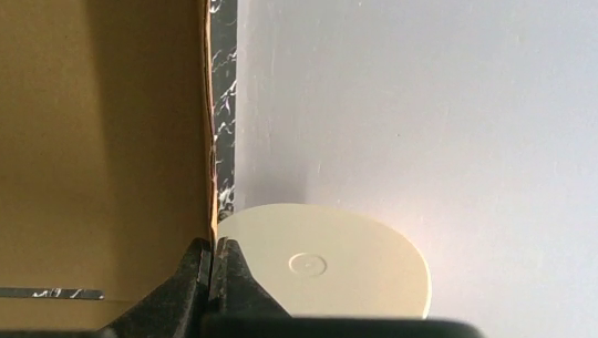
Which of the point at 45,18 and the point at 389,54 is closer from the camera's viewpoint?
the point at 45,18

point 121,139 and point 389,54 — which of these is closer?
point 121,139

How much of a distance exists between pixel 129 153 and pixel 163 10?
4.7cm

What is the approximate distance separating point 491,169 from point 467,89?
3.74 inches

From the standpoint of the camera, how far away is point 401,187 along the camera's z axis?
23.57 inches

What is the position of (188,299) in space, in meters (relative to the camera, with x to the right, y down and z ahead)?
(-0.021, 0.025, 0.089)

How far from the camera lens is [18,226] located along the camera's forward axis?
0.532 feet

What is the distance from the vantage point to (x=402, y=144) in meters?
0.576

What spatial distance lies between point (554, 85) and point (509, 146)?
73 millimetres

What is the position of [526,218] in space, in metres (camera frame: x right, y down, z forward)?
(0.255, 0.057, 0.575)

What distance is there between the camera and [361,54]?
1.791 ft

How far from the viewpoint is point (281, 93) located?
584mm

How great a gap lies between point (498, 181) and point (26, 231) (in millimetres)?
514

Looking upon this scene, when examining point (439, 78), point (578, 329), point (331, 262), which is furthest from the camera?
point (578, 329)

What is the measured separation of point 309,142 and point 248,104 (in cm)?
8.9

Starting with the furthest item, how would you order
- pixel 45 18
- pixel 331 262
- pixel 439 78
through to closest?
pixel 439 78 > pixel 331 262 > pixel 45 18

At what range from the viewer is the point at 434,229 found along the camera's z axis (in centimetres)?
60.9

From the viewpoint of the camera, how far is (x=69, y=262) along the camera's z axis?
0.546ft

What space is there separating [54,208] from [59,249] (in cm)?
1.6

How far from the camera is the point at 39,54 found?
0.477ft

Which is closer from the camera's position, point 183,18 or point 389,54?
point 183,18

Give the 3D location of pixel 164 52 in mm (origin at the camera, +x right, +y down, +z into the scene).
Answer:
(-42, -36, 146)

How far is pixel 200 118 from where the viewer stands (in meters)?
0.150
